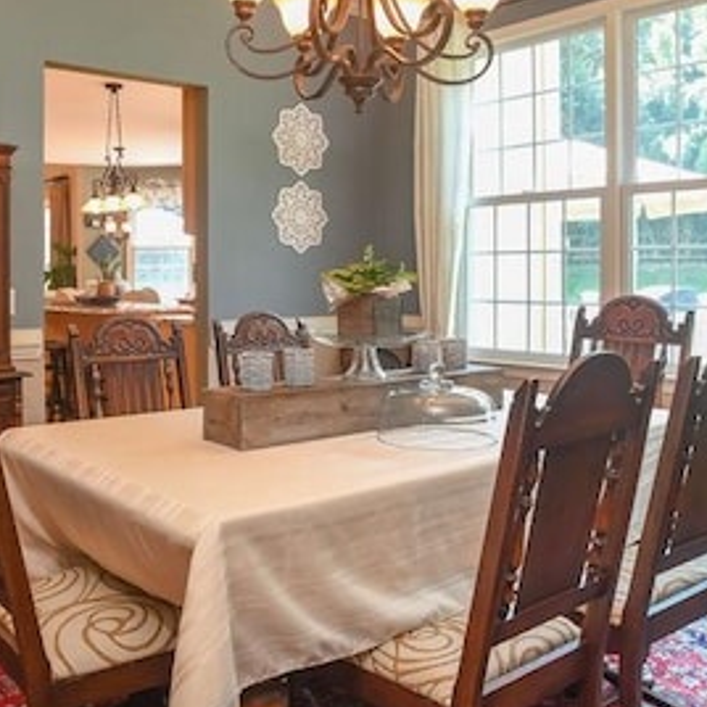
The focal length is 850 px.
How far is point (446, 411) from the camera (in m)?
2.119
